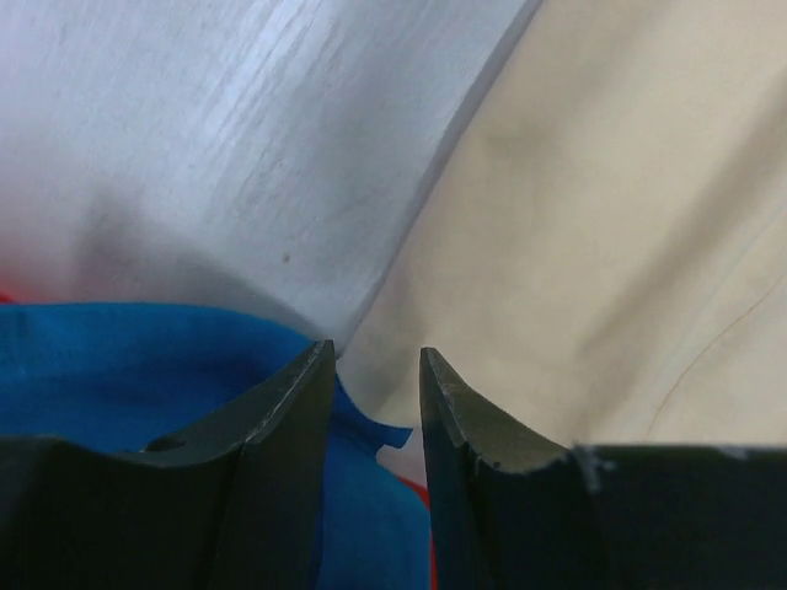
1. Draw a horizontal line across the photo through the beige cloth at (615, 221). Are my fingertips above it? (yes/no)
No.
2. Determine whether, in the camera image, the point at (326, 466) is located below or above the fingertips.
Below.
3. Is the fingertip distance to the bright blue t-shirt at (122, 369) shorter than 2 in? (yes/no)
No.
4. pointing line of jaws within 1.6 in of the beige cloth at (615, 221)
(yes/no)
No.
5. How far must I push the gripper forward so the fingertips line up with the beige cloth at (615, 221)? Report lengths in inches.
About 1.7 in.
